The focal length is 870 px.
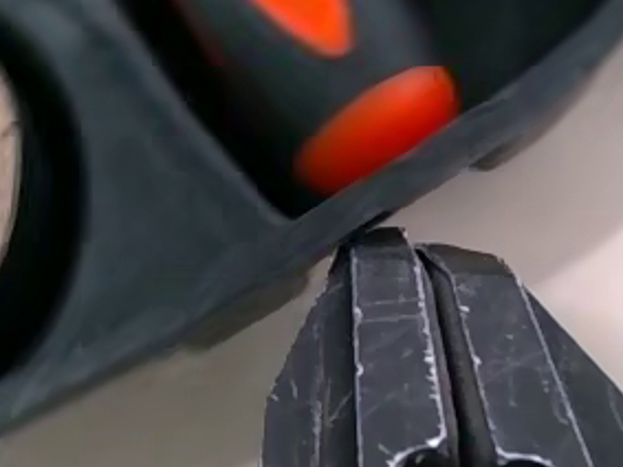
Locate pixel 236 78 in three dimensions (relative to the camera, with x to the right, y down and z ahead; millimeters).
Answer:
(-9, -19, 109)

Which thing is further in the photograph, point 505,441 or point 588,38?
point 588,38

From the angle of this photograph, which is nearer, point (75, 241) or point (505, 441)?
point (505, 441)

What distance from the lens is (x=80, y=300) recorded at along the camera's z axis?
0.338ft

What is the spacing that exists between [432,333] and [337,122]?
1.50 inches

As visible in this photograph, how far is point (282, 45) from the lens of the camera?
0.11m

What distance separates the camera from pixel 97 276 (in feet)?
0.34

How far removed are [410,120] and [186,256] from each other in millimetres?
31

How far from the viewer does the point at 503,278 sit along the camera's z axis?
0.281ft

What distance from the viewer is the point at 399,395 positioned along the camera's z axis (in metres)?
0.07

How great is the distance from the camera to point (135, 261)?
0.340 feet

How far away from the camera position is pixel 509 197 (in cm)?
12.3

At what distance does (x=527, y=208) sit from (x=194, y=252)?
4.8cm

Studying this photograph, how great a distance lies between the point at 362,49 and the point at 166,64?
26mm

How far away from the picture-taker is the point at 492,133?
9.6 cm

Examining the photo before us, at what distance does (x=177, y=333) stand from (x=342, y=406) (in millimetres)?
33

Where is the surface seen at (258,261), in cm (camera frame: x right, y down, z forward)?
(-0.6, 0.3, 9.6)

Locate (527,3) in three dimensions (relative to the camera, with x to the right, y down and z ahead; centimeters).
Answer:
(3.0, -3.1, 11.9)

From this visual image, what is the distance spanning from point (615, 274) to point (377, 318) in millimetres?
54

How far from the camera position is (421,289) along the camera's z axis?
0.08 meters
